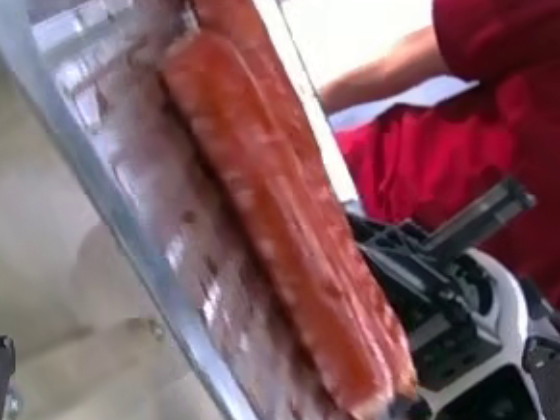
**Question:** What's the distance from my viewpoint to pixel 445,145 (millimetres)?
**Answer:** 927 millimetres.

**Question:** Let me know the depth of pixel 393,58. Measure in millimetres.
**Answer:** 951 millimetres.

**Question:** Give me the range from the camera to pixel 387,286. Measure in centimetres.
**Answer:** 29.2 centimetres.

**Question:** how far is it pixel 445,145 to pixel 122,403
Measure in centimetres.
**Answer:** 68.1 centimetres.

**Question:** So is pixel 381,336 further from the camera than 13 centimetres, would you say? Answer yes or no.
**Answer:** Yes.

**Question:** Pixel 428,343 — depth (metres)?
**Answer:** 0.291 metres.

